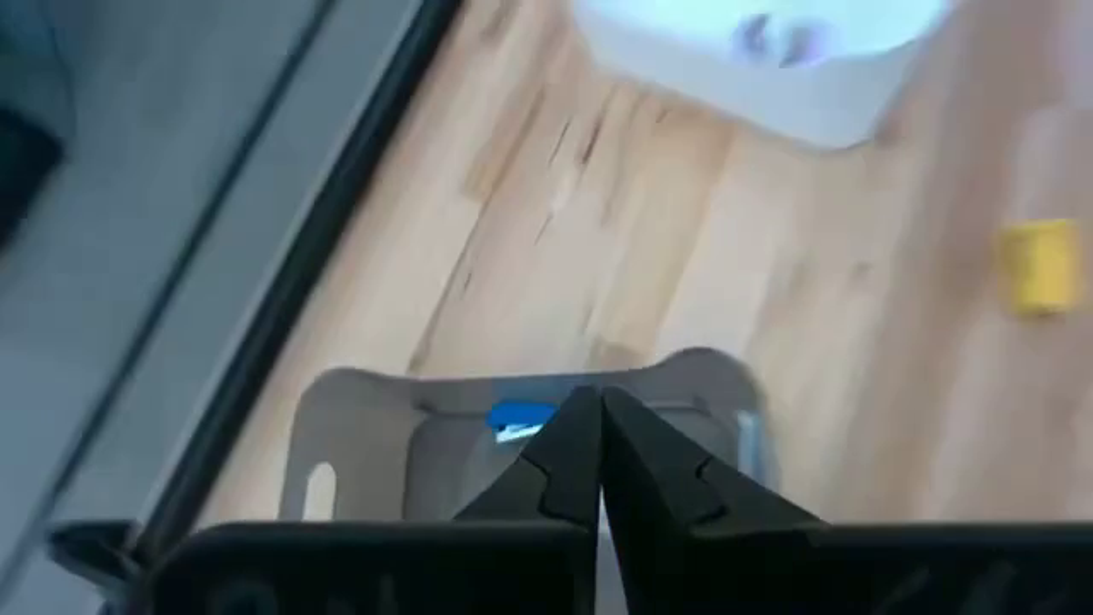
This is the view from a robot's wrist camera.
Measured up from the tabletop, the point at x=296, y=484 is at 7.5 centimetres.
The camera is 27.8 centimetres above the tabletop.
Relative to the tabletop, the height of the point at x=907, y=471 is 0.0 centimetres.
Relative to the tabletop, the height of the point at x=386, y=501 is 1.9 centimetres.
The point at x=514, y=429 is 1.7 centimetres above the tabletop.
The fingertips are 17.1 centimetres off the tabletop.
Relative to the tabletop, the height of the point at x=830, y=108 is 3.4 centimetres.
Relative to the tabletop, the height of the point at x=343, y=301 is 0.0 centimetres.
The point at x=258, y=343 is 1.6 centimetres above the tabletop.
